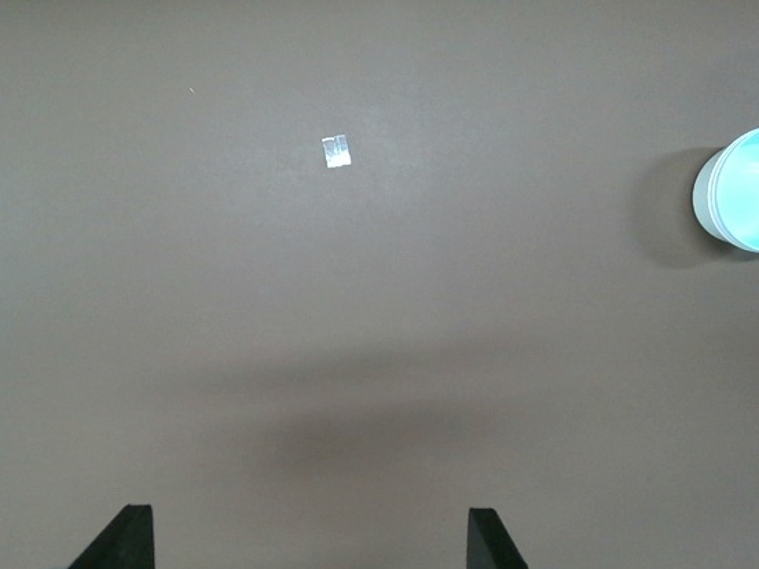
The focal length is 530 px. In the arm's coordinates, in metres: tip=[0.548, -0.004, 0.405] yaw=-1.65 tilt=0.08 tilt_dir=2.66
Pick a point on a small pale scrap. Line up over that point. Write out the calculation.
Small pale scrap: at (337, 155)
Where the gripper would land: (349, 311)
Gap right in the picture ≈ -0.010 m
Gap up in the picture ≈ 0.161 m
Picture right, in the arm's axes = (cos(yaw), sin(yaw)) = (cos(-1.65), sin(-1.65)) = (-0.079, -0.997)
Picture up, in the arm's axes = (-sin(yaw), cos(yaw)) = (0.997, -0.079)
Move = gap right × picture right + gap up × picture up = -0.010 × (-0.079, -0.997) + 0.161 × (0.997, -0.079) = (0.161, -0.003) m
New position = tip + move = (0.548, -0.004) + (0.161, -0.003) = (0.709, -0.007) m
Length of the move = √(0.161² + (-0.003)²) = 0.161 m
Lined up before the move (within 0.02 m)? 0.161 ≥ 0.02, so no
